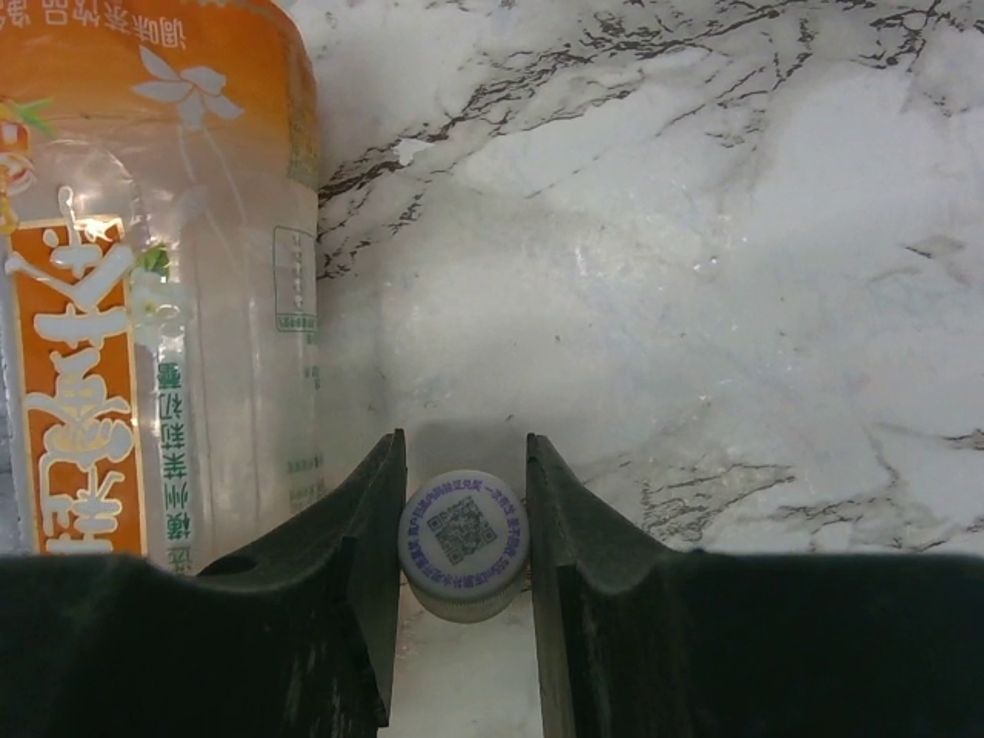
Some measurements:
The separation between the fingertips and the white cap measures 3.3 cm.
